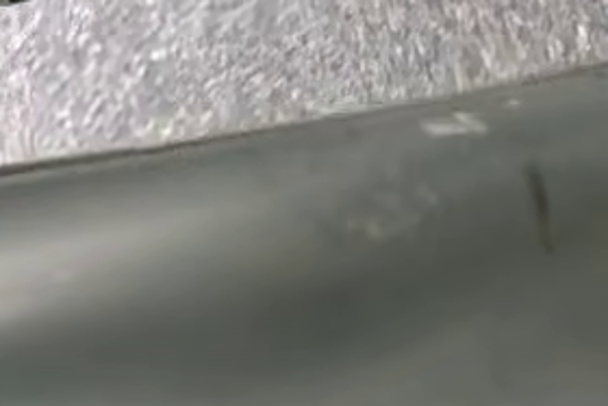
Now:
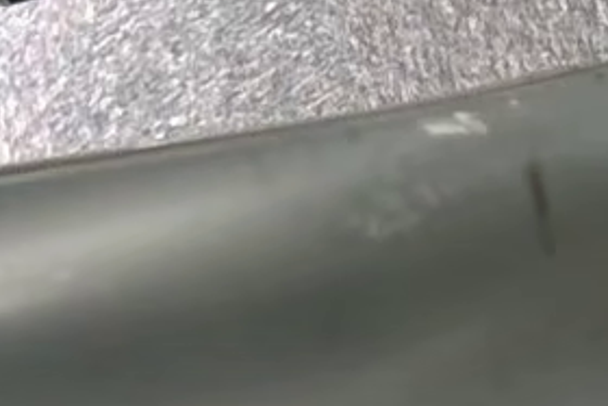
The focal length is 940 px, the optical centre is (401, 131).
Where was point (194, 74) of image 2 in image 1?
[174, 7]
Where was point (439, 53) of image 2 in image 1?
out of view
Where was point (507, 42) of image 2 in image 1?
out of view
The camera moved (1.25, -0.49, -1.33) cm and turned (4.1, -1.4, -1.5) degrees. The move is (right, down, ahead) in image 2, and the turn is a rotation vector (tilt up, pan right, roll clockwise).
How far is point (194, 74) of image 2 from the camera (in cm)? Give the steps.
Match in image 1: (174, 7)
Lens distortion: small
Corrected for the turn = (174, 7) rotated by (-4.1, 1.4, 1.5) degrees = (202, 70)
Shift in x = 202 − 194 = 8 px, too small to triangulate
Estimated depth ≈ 112.9 cm
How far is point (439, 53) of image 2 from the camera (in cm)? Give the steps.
Match in image 1: out of view, so can't triangulate
Estimated depth ≈ 92.8 cm
